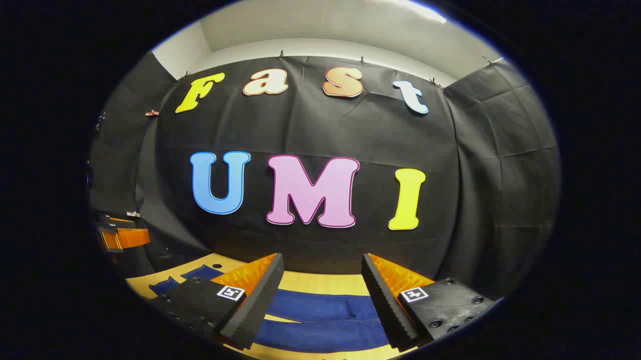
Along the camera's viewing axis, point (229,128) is 62.3 centimeters out.
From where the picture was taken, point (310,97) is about 62.5 centimeters away.
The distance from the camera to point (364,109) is 63.2 centimeters.
